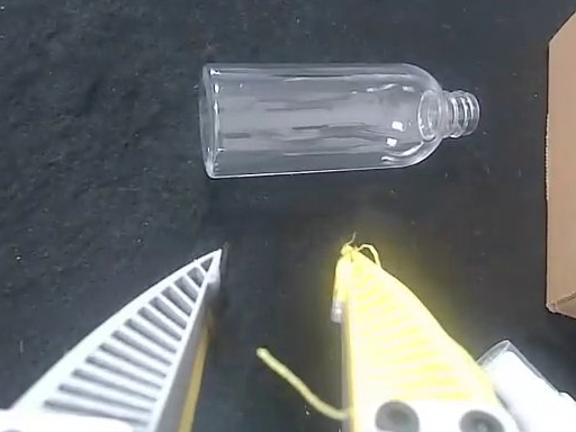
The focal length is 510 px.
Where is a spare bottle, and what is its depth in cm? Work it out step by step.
Location: (315, 120)
Edges: (339, 64), (339, 171)
Size in the image = 171 − 64 = 107 px
Real size ≈ 4.5 cm
Distance = focal length × real size ÷ size in the image = 510 × 4.5 ÷ 107 = 21.4 cm
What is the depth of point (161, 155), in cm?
21.2
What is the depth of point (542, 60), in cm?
27.4
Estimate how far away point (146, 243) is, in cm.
19.4
